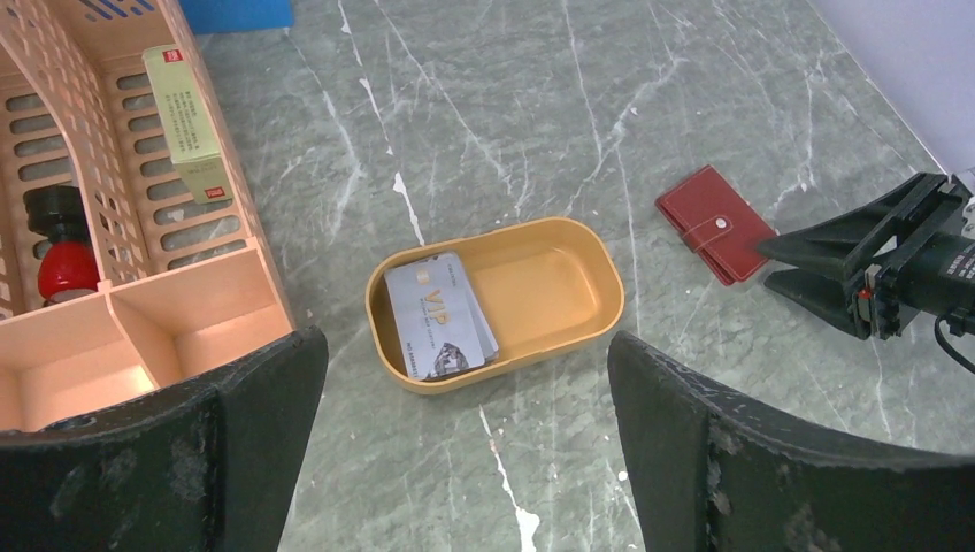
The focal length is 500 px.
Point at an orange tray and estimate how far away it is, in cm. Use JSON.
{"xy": [543, 275], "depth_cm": 41.9}
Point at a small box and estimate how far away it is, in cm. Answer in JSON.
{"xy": [194, 154], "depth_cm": 34.9}
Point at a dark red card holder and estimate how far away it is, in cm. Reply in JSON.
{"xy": [719, 224], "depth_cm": 44.8}
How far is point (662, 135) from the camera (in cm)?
51.3
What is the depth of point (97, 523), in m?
0.062
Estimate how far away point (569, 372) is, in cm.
39.3
